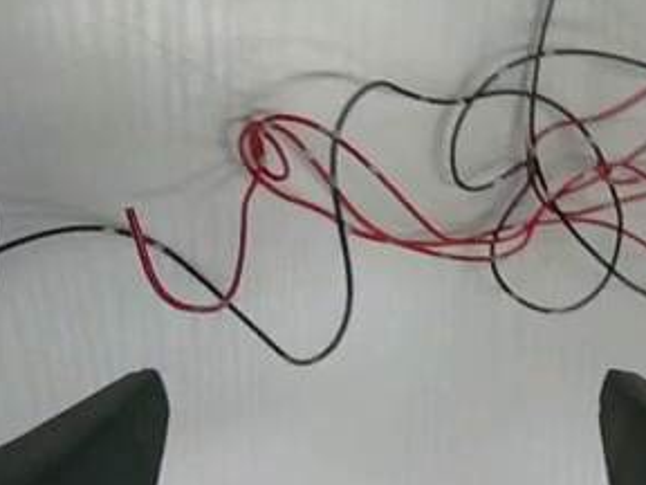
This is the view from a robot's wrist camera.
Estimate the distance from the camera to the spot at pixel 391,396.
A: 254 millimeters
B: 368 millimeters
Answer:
A
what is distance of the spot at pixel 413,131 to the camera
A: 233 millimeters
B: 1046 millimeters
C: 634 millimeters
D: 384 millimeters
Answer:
A
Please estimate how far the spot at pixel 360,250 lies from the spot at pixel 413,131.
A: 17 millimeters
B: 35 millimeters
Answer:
B
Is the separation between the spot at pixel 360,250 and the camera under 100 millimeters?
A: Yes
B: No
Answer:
B
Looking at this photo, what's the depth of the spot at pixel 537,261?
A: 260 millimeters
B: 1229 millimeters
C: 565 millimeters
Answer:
A
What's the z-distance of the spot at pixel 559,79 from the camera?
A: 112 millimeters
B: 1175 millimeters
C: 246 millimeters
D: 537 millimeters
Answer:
C
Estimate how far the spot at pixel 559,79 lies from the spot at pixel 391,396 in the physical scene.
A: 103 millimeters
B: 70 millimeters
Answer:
A
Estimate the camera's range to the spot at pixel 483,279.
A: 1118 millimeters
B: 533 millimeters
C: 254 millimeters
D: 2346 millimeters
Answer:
C
